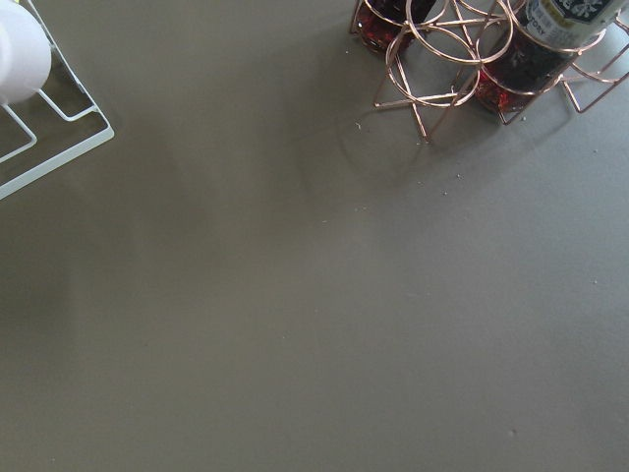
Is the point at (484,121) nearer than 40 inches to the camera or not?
yes
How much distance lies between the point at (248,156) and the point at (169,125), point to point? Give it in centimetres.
7.8 centimetres
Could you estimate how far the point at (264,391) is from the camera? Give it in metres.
0.362 metres
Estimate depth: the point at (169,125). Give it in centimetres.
42.1 centimetres
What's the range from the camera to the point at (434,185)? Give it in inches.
17.1 inches
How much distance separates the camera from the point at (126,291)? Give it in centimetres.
37.2 centimetres
